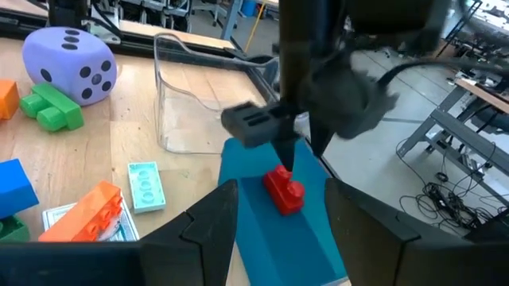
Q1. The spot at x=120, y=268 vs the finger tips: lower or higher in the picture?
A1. Lower

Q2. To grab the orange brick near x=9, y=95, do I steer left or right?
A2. left

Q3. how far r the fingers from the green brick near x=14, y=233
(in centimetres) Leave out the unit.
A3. 23.0

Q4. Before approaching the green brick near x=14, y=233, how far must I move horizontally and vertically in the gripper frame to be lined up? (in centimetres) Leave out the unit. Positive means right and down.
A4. -20.3, 8.2

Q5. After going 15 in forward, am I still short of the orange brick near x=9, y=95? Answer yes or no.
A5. No

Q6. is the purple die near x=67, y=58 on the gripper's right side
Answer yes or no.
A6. No

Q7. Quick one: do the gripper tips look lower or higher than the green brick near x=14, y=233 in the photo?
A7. Higher

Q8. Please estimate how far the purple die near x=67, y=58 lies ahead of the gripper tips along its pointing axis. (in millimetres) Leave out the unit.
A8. 235

